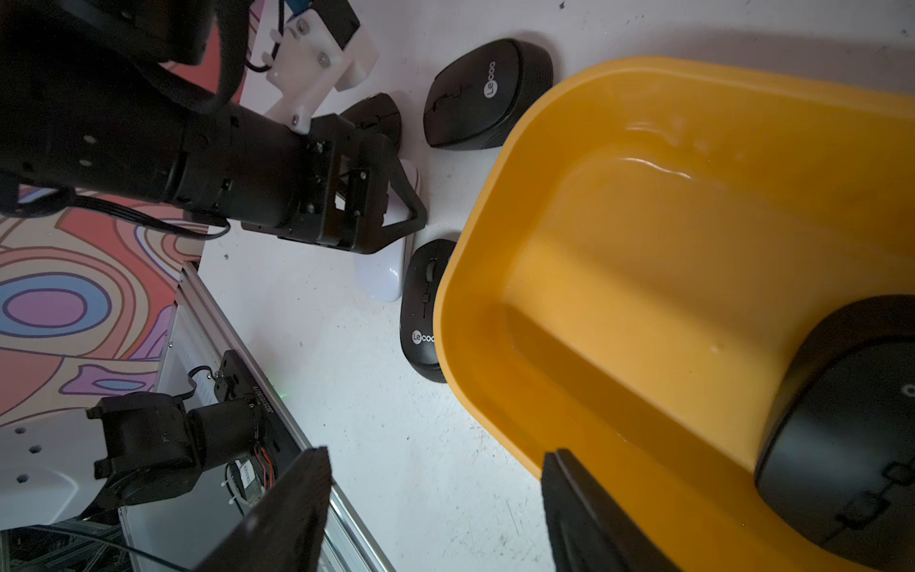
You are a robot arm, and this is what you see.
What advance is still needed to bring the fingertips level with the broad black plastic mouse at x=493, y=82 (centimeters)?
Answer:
17.8 cm.
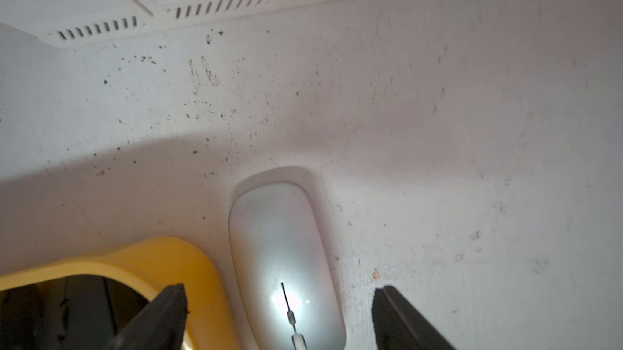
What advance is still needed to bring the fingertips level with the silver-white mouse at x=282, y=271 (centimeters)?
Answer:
4.1 cm.
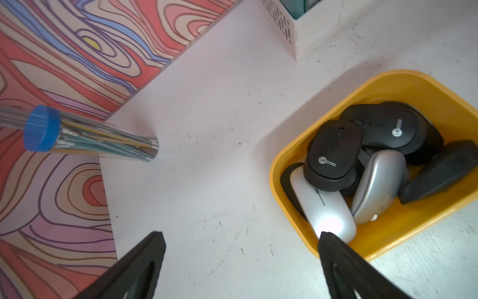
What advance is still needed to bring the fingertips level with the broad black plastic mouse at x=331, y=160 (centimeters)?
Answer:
12.7 cm.
